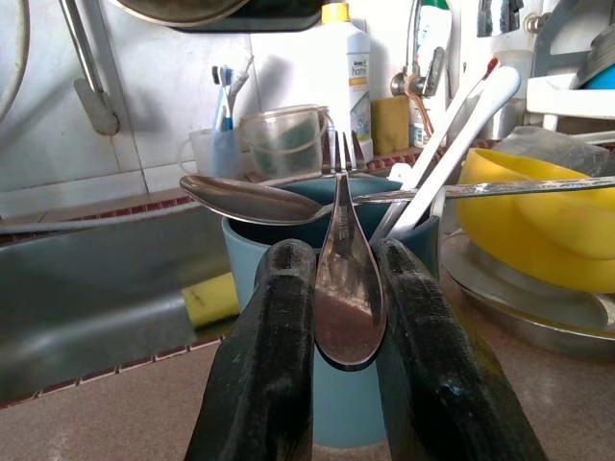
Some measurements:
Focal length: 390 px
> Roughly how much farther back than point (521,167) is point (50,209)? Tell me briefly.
27.7 centimeters more distance.
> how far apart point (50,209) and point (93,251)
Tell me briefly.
About 11.3 centimeters apart.
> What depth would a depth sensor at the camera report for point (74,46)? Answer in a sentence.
It's about 49.6 centimeters away.
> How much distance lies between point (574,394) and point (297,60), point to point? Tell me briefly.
Somewhere around 57.0 centimeters.
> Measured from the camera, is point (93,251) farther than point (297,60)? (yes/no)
No.
